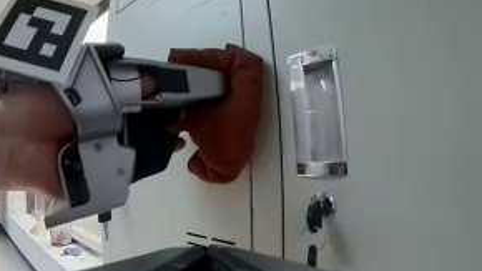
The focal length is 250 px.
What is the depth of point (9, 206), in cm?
305.0
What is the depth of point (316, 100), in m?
0.205
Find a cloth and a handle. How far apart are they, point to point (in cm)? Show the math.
Cloth: at (221, 118), depth ≈ 20.9 cm
Handle: at (314, 115), depth ≈ 20.5 cm
Difference in the image plane ≈ 8.0 cm
Depth difference = 20.9 - 20.5 = 0.4 cm
Straight-line distance = √(difference in the image plane² + depth difference²) = √(8.0² + 0.4²) = 8.0 cm
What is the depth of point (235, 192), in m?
0.248
